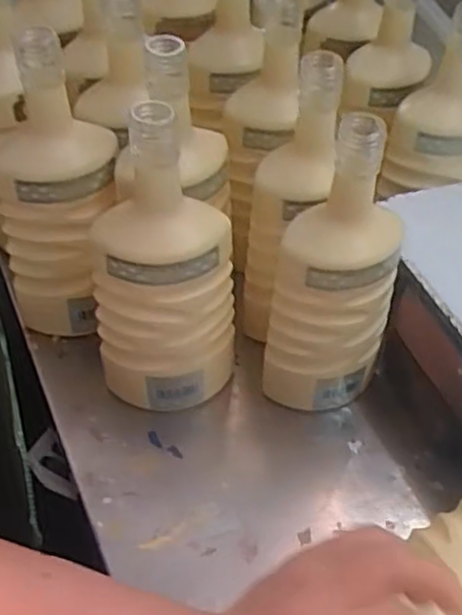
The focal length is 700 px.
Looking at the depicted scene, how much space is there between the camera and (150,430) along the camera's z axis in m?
0.578

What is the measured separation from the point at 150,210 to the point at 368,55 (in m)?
0.303

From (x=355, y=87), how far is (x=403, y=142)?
0.077 m

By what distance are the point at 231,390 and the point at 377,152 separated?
0.262m

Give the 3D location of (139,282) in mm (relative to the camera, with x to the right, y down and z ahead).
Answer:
(-62, -16, 494)

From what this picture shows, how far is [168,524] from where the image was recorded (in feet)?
1.716

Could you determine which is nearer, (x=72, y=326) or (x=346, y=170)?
(x=346, y=170)

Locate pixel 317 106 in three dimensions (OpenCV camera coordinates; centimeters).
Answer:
(6.3, -14.2, 51.8)

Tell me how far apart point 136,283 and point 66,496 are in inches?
9.85

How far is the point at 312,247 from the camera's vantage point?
48.7 centimetres

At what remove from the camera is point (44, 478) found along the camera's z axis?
635mm

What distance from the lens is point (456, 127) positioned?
0.614 m

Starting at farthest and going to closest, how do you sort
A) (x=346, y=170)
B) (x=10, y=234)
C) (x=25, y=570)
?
(x=10, y=234) → (x=346, y=170) → (x=25, y=570)

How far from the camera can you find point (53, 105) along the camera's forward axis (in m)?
0.509

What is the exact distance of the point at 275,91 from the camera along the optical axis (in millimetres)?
587

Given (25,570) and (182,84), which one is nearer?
(25,570)

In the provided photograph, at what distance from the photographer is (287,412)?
0.602 metres

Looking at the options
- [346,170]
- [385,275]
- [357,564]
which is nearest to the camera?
[357,564]

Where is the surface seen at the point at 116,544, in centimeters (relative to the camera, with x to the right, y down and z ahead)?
(-8.6, 17.7, 51.3)

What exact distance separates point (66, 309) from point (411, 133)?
1.105 feet

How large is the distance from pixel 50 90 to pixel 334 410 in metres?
0.328

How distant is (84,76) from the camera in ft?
2.051
